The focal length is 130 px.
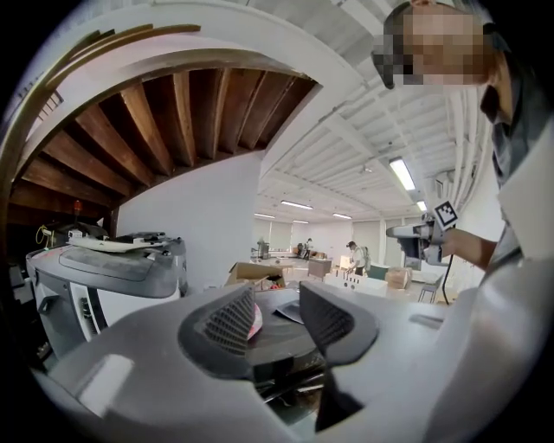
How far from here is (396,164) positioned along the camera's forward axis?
4.268ft

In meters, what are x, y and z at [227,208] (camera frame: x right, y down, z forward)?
(-0.651, -0.131, 1.564)

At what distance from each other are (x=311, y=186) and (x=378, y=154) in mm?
1656

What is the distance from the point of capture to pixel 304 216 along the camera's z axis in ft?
18.35

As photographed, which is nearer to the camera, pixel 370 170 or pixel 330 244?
pixel 370 170

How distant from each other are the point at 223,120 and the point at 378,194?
3.83 metres

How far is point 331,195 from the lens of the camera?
3345mm

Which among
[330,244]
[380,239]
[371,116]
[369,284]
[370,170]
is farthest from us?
[330,244]

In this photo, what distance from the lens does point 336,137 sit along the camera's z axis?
1.51m

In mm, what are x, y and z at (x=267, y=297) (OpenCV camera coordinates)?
(-74, 474, 722)

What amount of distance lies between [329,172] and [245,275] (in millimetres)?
2383

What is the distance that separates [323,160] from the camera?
6.872ft

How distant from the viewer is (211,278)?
140.9 cm

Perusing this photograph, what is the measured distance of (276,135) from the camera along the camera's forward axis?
57.95 inches

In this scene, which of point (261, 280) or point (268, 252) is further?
point (268, 252)

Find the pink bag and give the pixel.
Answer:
(256, 322)

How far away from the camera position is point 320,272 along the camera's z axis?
4138 mm

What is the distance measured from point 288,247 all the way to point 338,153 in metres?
4.66
